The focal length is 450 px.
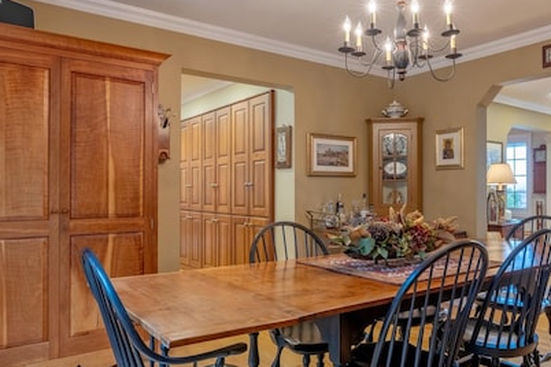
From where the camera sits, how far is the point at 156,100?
313cm

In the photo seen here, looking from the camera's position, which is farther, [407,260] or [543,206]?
[543,206]

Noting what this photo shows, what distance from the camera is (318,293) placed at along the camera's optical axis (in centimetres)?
169

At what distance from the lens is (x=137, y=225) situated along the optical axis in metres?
3.03

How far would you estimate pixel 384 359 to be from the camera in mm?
1773

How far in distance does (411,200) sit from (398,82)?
1429 millimetres

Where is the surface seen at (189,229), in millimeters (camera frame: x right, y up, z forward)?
(-1178, -652, 6514)

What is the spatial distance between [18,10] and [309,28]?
2041 mm

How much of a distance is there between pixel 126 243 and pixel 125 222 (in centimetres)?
13

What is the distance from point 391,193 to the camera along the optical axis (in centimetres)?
477

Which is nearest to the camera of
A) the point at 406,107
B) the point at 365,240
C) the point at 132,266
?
the point at 365,240

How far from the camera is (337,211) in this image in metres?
4.49

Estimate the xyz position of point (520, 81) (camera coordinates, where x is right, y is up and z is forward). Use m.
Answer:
(2.26, 0.94, 3.93)

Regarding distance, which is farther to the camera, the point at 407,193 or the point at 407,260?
the point at 407,193

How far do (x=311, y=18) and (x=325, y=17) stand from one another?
0.38 feet

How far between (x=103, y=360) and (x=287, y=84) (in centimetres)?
276

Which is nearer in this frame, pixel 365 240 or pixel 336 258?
pixel 365 240

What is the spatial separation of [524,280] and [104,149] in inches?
98.7

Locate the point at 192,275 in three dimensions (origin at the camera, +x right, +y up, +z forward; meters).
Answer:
(-0.37, -0.42, 2.09)

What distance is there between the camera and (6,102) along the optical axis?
2693 millimetres

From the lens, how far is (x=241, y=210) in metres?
5.22

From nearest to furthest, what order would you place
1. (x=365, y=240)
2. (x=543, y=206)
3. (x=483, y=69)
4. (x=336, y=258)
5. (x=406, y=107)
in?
(x=365, y=240) < (x=336, y=258) < (x=483, y=69) < (x=406, y=107) < (x=543, y=206)

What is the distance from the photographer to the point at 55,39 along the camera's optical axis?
9.13 feet
